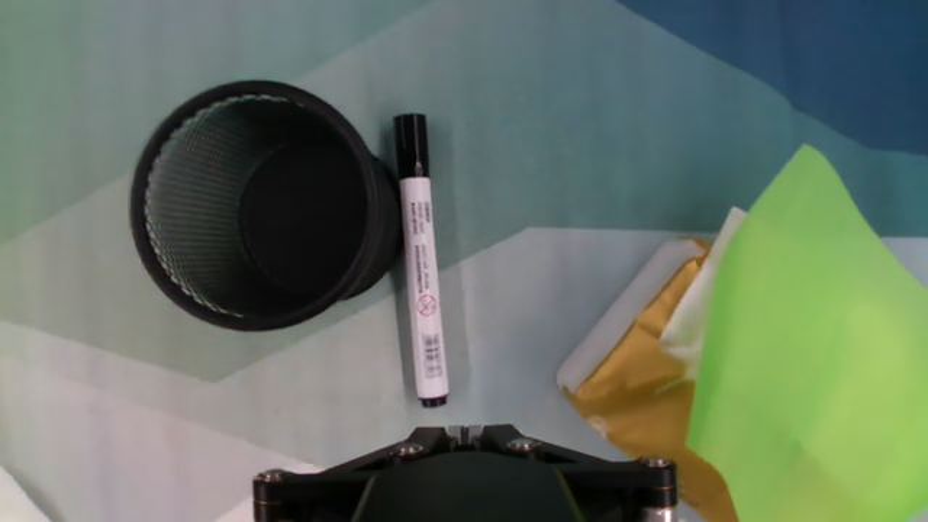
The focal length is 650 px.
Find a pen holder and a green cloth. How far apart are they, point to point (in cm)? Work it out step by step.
Pen holder: pixel (190, 118), depth ≈ 23.7 cm
Green cloth: pixel (785, 348), depth ≈ 26.2 cm
Gap across the image ≈ 24.2 cm
Depth gap = 26.2 - 23.7 = 2.5 cm
Total distance = √(gap across the image² + depth gap²) = √(24.2² + 2.5²) = 24.3 cm
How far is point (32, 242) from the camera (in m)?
0.334
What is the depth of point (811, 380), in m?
0.268
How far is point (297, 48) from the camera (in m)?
0.329
